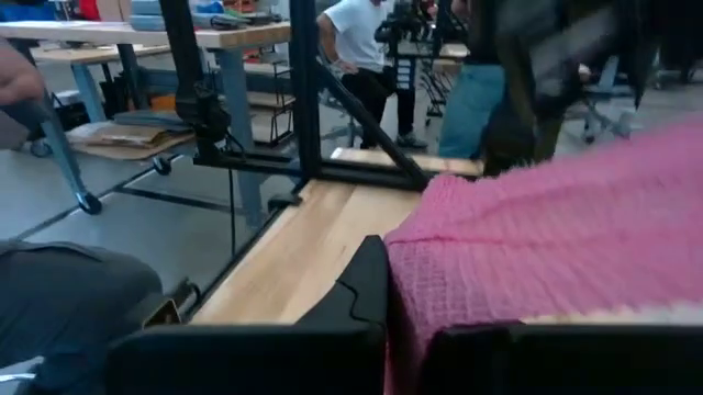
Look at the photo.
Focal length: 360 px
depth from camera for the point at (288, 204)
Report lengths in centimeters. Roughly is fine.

~64 cm

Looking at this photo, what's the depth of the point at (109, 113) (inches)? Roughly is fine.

~108 in

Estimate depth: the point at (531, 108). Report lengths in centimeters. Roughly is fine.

~17 cm

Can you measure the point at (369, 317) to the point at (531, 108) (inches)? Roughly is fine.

~6 in

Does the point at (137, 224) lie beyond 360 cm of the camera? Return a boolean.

false

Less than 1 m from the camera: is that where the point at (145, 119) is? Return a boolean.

false

